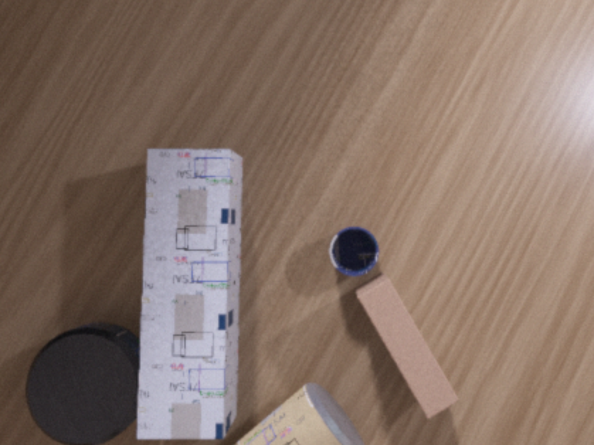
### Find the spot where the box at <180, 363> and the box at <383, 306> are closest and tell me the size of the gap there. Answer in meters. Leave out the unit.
0.09

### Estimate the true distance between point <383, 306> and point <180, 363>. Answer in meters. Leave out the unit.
0.15

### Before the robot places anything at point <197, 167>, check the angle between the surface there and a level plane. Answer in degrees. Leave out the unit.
0

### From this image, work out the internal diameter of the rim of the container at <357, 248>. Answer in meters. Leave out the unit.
0.03

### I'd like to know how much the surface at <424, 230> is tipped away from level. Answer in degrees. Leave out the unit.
0

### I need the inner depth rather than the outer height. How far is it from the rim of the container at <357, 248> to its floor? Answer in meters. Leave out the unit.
0.03

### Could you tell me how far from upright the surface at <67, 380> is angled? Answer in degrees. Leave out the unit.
90

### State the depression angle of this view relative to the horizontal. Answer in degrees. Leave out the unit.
86

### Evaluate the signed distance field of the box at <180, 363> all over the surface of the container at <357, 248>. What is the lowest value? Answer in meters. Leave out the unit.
0.07

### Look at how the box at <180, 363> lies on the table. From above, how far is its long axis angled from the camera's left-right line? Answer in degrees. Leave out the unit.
89

